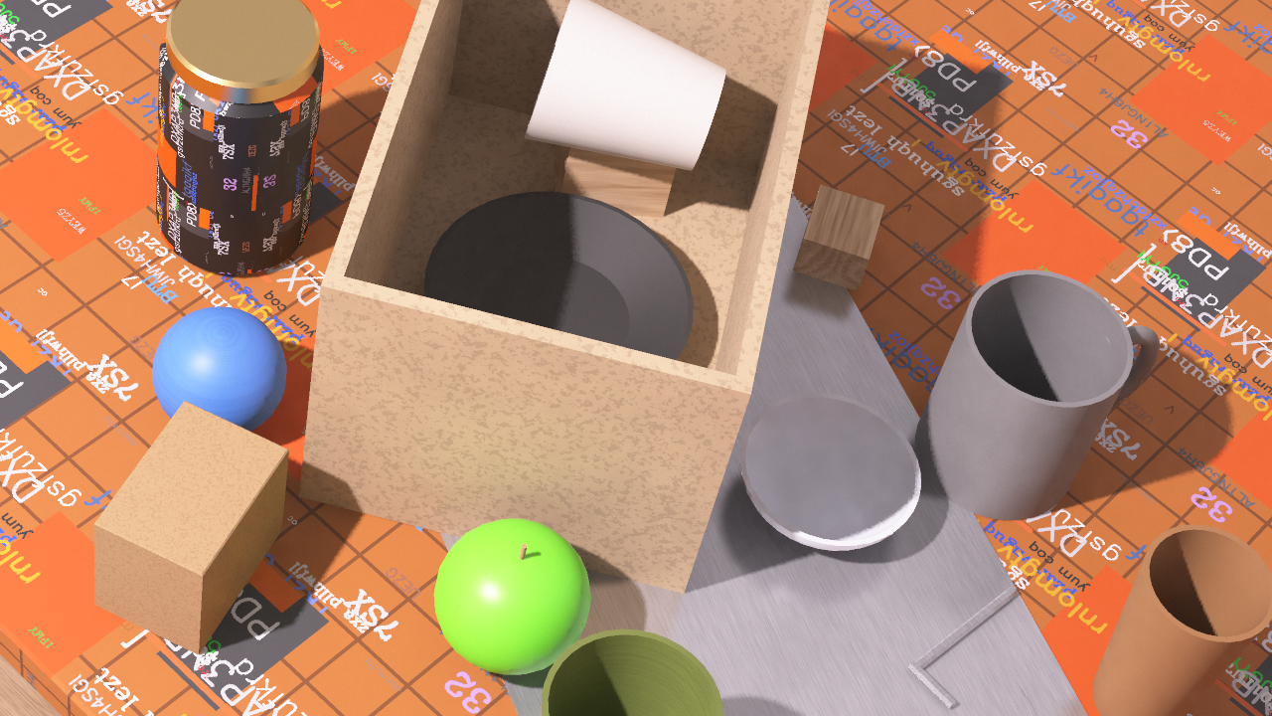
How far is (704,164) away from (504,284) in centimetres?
15.8

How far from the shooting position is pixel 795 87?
4.113ft

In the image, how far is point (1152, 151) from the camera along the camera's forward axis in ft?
4.96

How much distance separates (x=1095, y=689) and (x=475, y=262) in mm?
396

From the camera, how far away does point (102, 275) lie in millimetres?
1325

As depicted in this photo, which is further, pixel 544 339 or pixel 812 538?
pixel 812 538

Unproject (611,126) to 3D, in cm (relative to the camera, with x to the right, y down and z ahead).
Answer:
(-1.3, -12.1, 131.6)

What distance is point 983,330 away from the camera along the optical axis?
4.345ft

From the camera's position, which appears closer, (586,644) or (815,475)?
(586,644)

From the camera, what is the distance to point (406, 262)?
136.0cm

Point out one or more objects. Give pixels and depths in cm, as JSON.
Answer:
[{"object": "cup", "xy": [1199, 597], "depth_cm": 123.4}]

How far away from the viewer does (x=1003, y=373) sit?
136.2 cm

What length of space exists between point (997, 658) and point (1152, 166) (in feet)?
1.24

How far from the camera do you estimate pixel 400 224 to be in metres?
1.35

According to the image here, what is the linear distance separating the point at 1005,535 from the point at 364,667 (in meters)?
0.35

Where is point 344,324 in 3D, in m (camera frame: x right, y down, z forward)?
(-0.134, -0.015, 1.146)

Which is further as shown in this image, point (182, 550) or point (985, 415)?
point (985, 415)

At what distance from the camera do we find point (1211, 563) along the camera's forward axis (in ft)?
3.99
